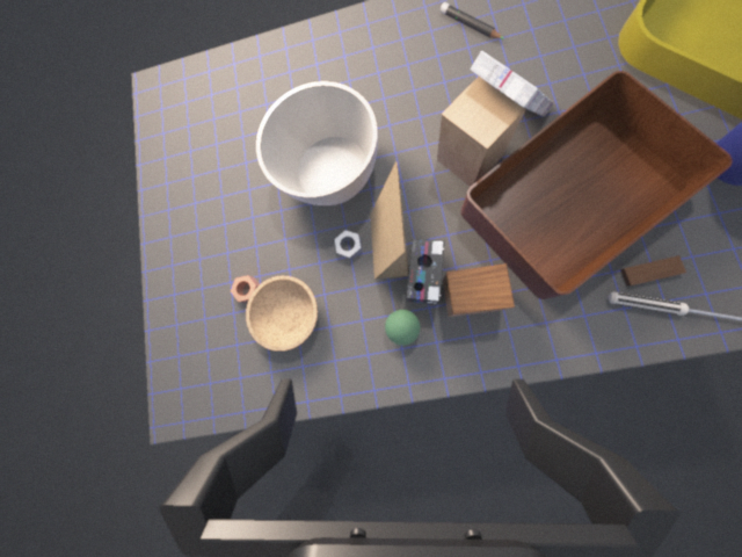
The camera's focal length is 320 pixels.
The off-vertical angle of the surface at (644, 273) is 90 deg.
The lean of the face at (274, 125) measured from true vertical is 7 deg.
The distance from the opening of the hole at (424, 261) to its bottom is 0.7 inches.
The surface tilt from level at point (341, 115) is 73 deg.
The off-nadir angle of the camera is 12 deg.
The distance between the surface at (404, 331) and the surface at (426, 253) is 3.7 inches.
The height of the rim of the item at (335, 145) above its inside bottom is 3.0 inches.
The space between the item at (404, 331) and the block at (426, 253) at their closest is 0.5 inches.
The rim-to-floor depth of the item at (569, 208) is 2.1 inches.
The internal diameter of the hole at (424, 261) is 0.7 inches.
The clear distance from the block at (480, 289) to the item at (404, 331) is 1.5 inches.
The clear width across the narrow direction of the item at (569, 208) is 6.0 inches.
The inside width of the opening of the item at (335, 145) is 5.6 inches.
